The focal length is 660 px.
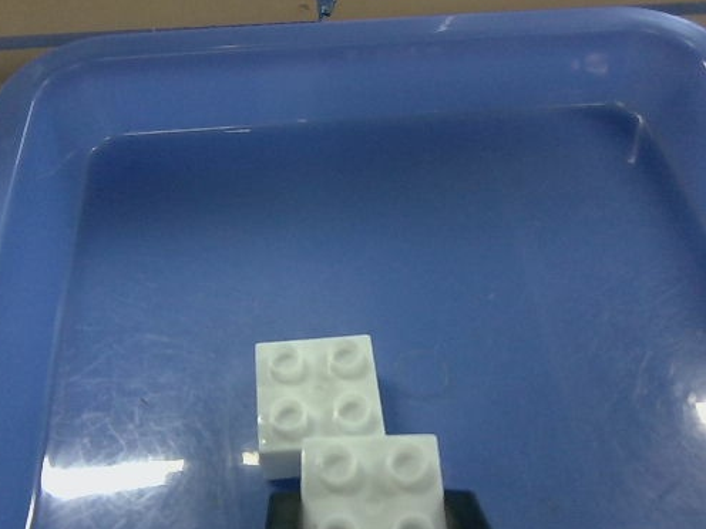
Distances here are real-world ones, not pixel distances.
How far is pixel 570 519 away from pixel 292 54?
18.2 centimetres

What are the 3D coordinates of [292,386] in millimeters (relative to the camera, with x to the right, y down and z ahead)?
(-16, 32, 174)

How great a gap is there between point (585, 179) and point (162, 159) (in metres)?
0.159

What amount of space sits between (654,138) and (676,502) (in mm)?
145

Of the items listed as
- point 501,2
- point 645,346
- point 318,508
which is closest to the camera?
point 318,508

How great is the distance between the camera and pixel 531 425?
189mm

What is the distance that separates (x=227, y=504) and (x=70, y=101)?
6.30 inches

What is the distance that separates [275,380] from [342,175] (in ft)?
0.330

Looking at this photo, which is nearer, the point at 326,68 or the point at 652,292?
the point at 652,292

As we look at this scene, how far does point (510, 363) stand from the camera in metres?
0.202

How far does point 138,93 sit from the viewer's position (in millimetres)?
251

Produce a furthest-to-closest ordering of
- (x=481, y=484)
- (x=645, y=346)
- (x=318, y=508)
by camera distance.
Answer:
(x=645, y=346) → (x=481, y=484) → (x=318, y=508)

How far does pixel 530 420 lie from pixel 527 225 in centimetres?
7.5

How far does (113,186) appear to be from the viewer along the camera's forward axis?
244 millimetres

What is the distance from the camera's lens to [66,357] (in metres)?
0.199

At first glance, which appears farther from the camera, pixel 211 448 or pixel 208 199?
pixel 208 199

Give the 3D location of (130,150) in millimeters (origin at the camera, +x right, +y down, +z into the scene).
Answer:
(-86, -44, 256)

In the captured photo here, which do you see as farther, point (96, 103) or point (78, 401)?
point (96, 103)

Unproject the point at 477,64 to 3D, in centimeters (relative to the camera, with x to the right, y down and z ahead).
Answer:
(4.8, -7.7, 26.1)

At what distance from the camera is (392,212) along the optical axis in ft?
0.783

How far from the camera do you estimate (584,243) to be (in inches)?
9.13

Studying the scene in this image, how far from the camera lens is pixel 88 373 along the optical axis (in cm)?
19.5

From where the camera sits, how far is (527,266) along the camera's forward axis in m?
0.225
